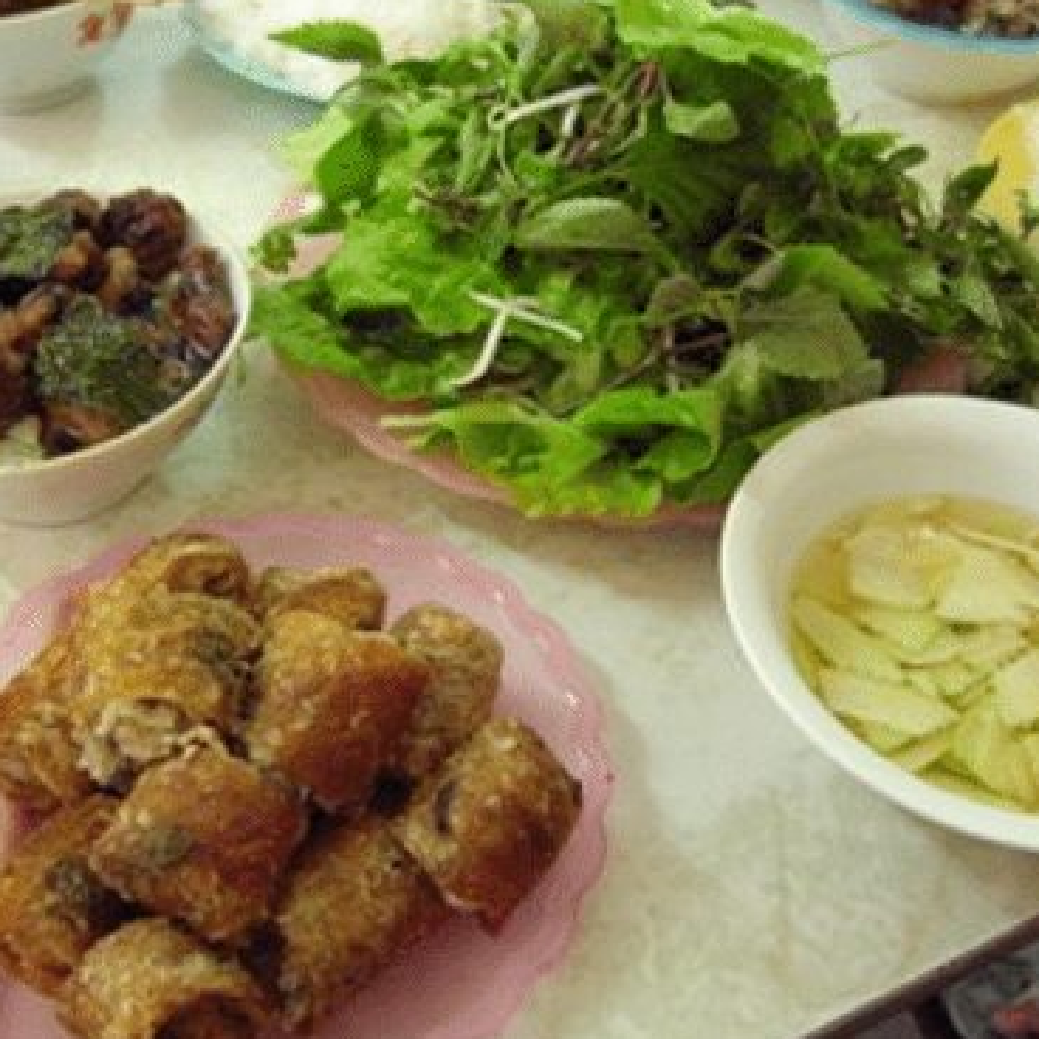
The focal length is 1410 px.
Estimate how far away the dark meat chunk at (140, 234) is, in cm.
49.3
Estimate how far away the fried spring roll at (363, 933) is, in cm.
35.1
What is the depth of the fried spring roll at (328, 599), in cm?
40.4
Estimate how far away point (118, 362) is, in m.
0.445
